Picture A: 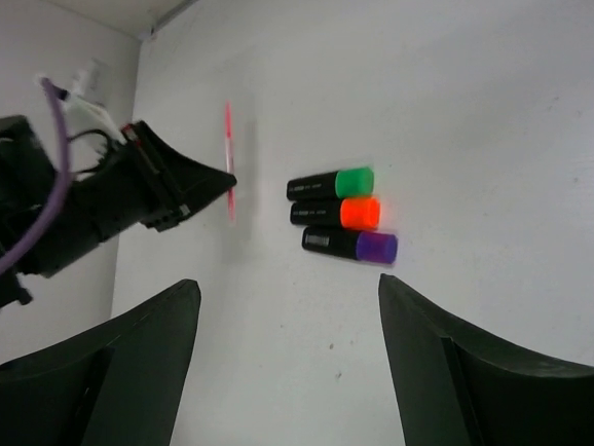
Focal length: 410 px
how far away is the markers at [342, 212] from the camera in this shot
0.370 meters.
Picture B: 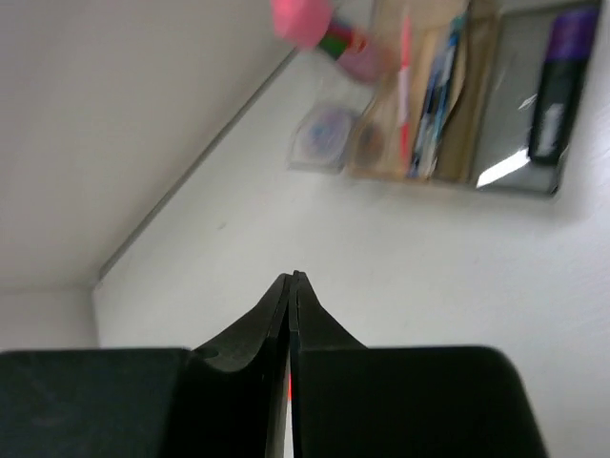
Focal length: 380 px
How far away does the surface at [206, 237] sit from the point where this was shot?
0.575 meters.
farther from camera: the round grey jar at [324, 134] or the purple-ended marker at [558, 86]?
The round grey jar.
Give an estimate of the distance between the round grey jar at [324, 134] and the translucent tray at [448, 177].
0.119 meters.
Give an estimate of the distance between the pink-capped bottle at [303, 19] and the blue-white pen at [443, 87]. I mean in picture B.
0.134 meters.
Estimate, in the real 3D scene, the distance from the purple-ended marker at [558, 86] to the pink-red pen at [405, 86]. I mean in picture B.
0.118 meters.
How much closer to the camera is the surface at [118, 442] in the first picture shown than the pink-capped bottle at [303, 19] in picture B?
0.204 meters.
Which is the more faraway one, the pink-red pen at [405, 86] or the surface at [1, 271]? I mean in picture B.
The surface at [1, 271].
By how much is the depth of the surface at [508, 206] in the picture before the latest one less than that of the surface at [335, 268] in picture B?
0.122 meters.
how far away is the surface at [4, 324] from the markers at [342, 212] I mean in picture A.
0.628 meters.
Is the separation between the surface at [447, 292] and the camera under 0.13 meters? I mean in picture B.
No.
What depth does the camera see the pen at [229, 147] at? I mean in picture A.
0.533 meters.
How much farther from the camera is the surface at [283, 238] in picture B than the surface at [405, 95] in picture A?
0.104 meters.
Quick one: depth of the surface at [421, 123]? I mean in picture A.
0.344 meters.
